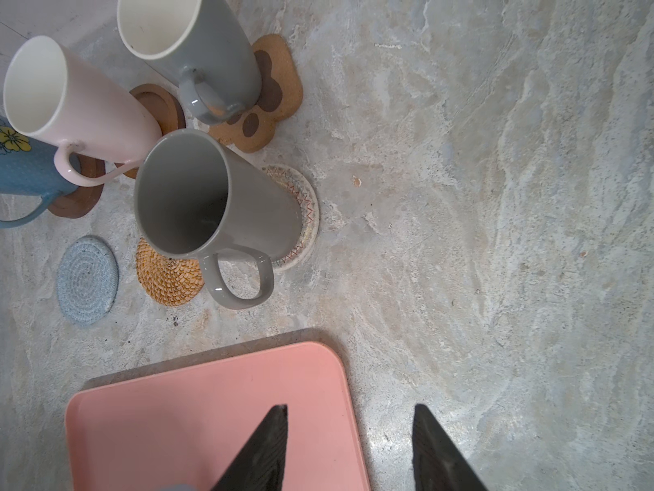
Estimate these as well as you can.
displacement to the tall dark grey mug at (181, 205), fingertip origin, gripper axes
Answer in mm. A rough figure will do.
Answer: Left by 127 mm / up by 27 mm / forward by 159 mm
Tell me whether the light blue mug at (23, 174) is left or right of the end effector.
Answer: Left
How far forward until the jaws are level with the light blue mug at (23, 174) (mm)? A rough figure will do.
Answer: 262 mm
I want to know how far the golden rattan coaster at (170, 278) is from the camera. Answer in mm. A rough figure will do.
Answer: 329 mm
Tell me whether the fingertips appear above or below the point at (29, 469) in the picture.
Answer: Above
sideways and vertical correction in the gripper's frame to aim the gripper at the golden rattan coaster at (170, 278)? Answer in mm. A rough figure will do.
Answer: Left by 201 mm / down by 74 mm
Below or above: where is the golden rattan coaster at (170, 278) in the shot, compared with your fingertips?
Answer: Above
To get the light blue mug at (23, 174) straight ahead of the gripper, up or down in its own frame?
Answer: Up
